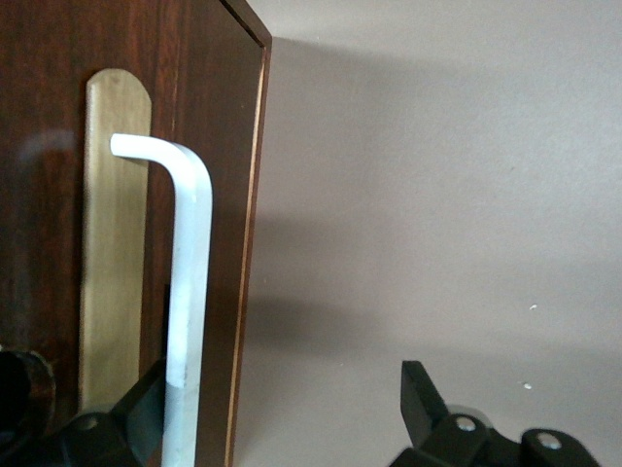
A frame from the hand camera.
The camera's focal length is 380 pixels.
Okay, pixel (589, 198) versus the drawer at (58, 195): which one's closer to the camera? drawer at (58, 195)
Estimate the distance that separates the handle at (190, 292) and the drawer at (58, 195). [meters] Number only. 0.048
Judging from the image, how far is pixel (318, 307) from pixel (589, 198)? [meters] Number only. 0.191
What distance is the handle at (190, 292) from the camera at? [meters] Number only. 0.125
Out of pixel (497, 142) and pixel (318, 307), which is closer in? pixel (497, 142)
